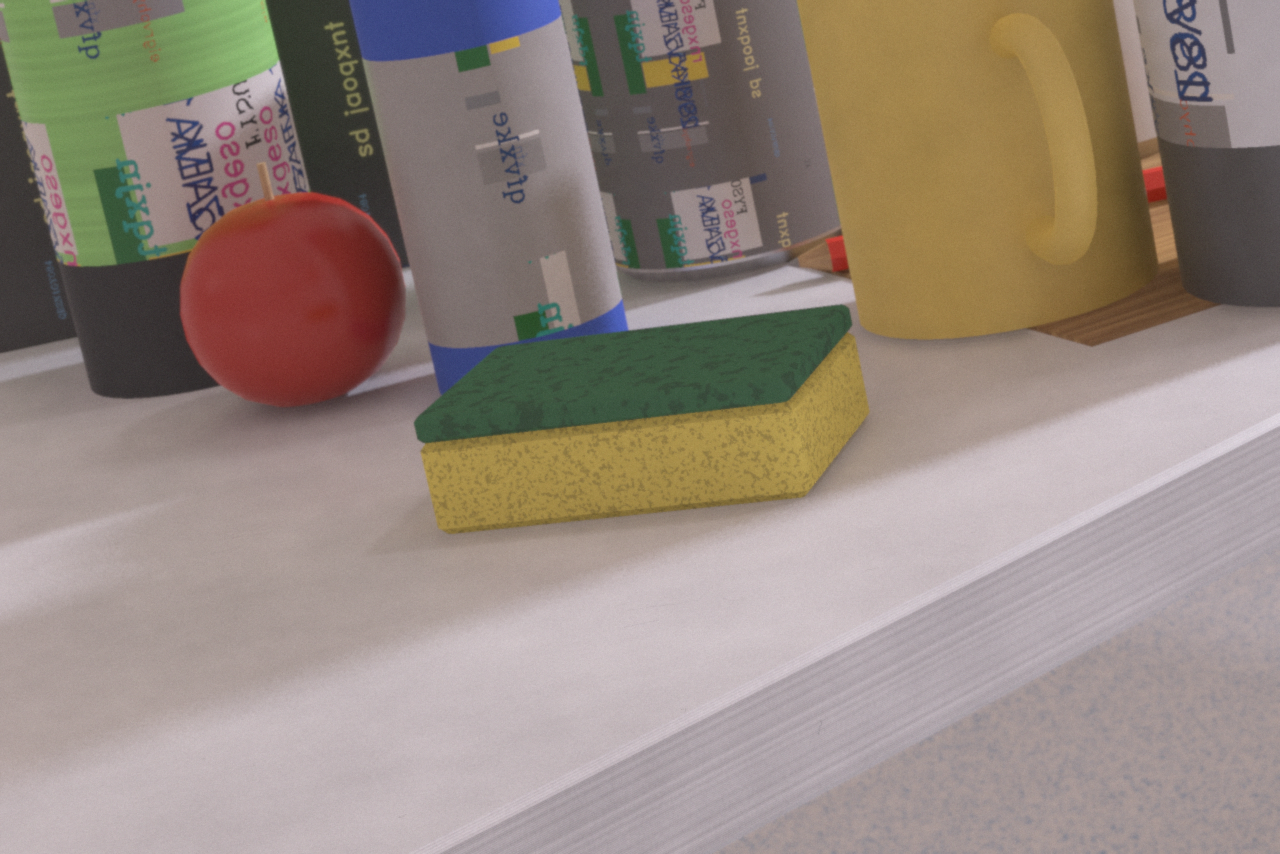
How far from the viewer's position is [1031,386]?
834 mm

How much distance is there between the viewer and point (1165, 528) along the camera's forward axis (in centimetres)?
75.0

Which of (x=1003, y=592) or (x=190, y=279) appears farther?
(x=190, y=279)

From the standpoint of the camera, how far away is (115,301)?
1006 millimetres

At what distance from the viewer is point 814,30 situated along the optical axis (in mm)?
887

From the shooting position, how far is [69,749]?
72.3cm

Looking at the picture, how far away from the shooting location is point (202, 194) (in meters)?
0.995

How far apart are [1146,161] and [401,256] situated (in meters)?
0.237

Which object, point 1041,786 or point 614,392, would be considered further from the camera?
point 1041,786

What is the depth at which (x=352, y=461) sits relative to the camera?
2.943 ft

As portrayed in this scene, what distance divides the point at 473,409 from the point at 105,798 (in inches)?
6.06

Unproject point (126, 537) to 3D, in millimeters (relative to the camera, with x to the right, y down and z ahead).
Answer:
(-127, 27, 872)

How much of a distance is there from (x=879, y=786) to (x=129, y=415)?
6.870ft

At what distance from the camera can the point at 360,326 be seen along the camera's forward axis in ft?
3.087

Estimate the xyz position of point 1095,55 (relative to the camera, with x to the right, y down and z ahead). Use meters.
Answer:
(0.113, -0.092, 0.878)

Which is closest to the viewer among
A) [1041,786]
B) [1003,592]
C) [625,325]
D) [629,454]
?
[1003,592]

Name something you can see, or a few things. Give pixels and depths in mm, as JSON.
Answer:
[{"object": "sponge", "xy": [644, 421], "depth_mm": 791}]

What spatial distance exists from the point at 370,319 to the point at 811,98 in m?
0.149
